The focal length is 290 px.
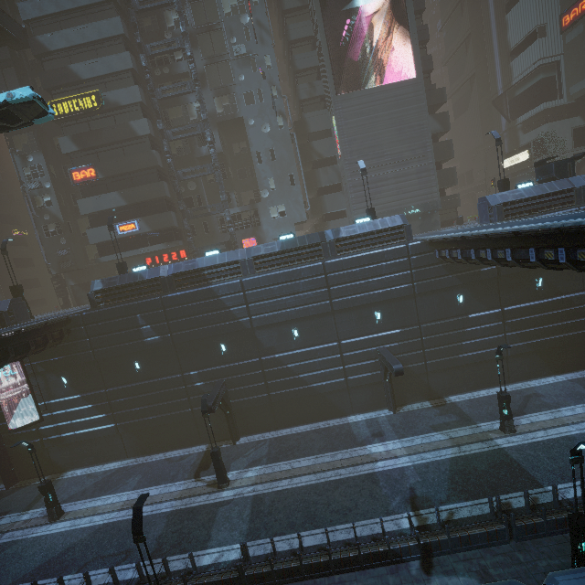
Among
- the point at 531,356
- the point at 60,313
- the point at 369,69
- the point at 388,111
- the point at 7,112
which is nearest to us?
the point at 7,112

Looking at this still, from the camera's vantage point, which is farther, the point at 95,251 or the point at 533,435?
the point at 95,251

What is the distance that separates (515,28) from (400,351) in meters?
48.6

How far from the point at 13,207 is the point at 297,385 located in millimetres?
47382

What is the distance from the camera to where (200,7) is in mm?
29875

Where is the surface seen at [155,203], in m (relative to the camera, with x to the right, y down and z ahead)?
(-13.90, -9.06, 29.75)

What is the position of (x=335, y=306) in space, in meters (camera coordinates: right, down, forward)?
(3.13, 1.02, 21.11)

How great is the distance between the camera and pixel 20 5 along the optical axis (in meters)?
27.1

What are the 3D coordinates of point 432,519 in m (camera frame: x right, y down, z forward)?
(6.36, 10.30, 13.27)

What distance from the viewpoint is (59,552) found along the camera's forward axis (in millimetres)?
15758

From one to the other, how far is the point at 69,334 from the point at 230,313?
11.9m

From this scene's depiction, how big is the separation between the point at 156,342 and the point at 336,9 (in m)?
52.7

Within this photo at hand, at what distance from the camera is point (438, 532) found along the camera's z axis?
12297 millimetres

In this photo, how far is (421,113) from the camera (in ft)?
97.4

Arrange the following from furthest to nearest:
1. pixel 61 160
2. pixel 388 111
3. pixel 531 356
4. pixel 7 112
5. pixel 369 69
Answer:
pixel 369 69
pixel 61 160
pixel 388 111
pixel 531 356
pixel 7 112

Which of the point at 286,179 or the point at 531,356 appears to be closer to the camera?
the point at 531,356

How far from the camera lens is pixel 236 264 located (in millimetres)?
21219

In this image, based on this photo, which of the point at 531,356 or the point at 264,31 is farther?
the point at 264,31

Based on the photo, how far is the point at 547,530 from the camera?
1158cm

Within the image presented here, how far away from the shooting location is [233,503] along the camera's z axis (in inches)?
652

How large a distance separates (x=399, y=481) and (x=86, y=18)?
45.4 metres

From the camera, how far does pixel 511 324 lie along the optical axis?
2128 centimetres

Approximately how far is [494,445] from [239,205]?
33.2 metres
